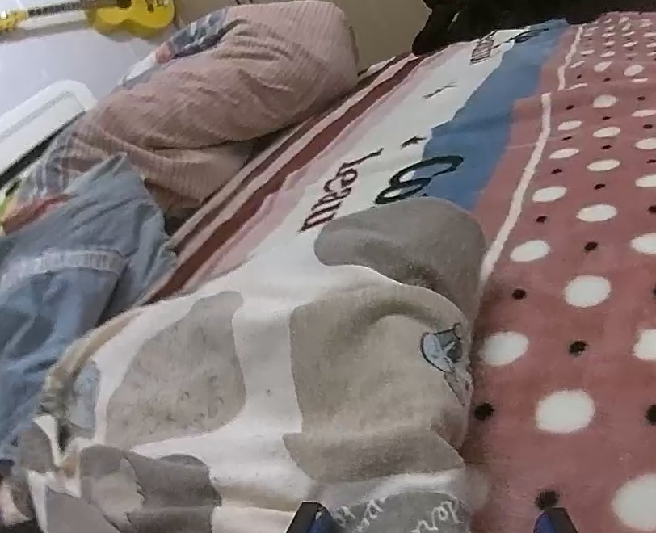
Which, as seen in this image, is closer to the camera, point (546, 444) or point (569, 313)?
point (546, 444)

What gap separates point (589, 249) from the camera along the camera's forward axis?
19.8 cm

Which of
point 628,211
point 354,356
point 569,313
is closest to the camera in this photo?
point 354,356

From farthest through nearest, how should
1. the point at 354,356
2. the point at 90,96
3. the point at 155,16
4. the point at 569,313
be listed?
the point at 155,16 → the point at 90,96 → the point at 569,313 → the point at 354,356

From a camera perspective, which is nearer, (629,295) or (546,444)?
(546,444)

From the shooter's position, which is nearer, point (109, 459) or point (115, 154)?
point (109, 459)

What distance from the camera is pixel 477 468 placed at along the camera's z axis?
138mm

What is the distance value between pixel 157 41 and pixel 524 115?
92.93 inches

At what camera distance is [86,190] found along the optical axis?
665 mm

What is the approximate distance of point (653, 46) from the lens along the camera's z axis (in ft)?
1.455

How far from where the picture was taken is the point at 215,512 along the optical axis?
128mm

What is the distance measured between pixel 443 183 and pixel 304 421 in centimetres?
25.2

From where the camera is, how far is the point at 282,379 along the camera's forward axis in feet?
0.507

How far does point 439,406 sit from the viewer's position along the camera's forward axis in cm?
12.9

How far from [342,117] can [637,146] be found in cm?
58.7

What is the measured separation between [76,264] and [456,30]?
2.882 feet

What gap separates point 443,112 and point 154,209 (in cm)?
38.4

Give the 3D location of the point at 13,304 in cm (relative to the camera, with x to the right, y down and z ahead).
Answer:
(-33.4, 1.6, 44.9)

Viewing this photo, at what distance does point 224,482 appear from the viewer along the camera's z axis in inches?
5.23

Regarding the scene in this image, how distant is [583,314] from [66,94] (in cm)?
209.3

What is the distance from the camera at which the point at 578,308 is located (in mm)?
172

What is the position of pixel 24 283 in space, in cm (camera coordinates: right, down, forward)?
(-32.2, -0.4, 45.8)

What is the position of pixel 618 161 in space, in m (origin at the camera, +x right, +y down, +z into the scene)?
(0.164, -0.071, 0.254)
